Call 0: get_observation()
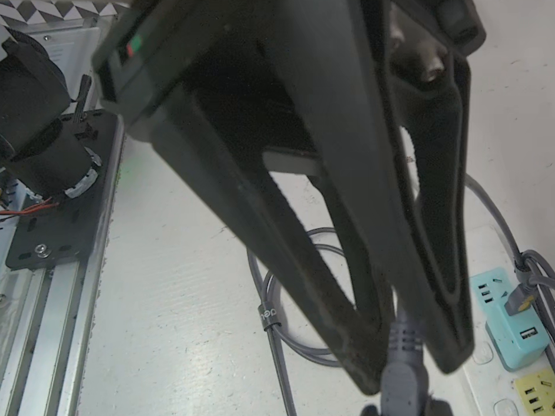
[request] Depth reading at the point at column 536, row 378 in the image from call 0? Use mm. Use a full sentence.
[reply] The estimated depth of the point at column 536, row 378 in the image from call 0 from the camera is 274 mm.
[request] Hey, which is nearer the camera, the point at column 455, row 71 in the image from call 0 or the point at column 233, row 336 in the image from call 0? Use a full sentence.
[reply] Of the point at column 455, row 71 in the image from call 0 and the point at column 233, row 336 in the image from call 0, the camera is closer to the point at column 455, row 71 in the image from call 0.
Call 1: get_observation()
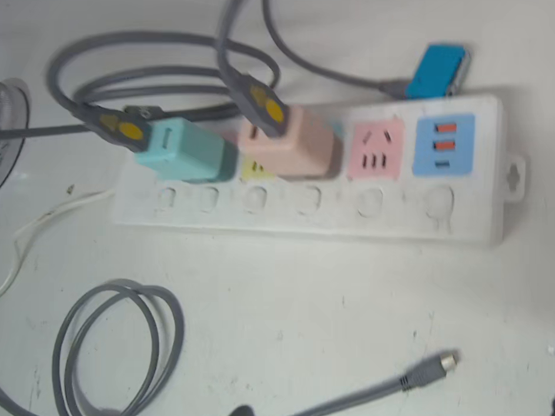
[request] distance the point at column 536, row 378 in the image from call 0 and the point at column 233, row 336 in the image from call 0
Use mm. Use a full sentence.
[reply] Going straight from the point at column 536, row 378 in the image from call 0 to the point at column 233, row 336 in the image from call 0 covers 255 mm.
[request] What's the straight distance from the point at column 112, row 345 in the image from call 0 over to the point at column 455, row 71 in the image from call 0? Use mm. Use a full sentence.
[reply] A string stretched from the point at column 112, row 345 in the image from call 0 to the point at column 455, row 71 in the image from call 0 would measure 370 mm.
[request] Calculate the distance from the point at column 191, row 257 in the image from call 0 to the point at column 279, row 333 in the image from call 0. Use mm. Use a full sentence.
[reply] The vector from the point at column 191, row 257 in the image from call 0 to the point at column 279, row 333 in the image from call 0 has a length of 122 mm.
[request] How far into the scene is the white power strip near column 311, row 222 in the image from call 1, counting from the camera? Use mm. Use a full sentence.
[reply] The white power strip near column 311, row 222 in the image from call 1 lies at roughly 248 mm from the camera.
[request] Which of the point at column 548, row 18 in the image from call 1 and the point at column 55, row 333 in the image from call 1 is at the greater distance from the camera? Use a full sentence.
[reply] Of the point at column 548, row 18 in the image from call 1 and the point at column 55, row 333 in the image from call 1, the one farther from the camera is the point at column 55, row 333 in the image from call 1.
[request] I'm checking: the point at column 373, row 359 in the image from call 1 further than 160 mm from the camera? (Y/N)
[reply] Y.
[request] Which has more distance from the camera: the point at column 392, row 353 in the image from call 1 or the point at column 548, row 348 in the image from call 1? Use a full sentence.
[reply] Between the point at column 392, row 353 in the image from call 1 and the point at column 548, row 348 in the image from call 1, the one that lies farther from the camera is the point at column 392, row 353 in the image from call 1.
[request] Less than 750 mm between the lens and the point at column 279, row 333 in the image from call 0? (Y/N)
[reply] Y.
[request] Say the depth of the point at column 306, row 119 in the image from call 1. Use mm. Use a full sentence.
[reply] In camera coordinates, the point at column 306, row 119 in the image from call 1 has a depth of 221 mm.
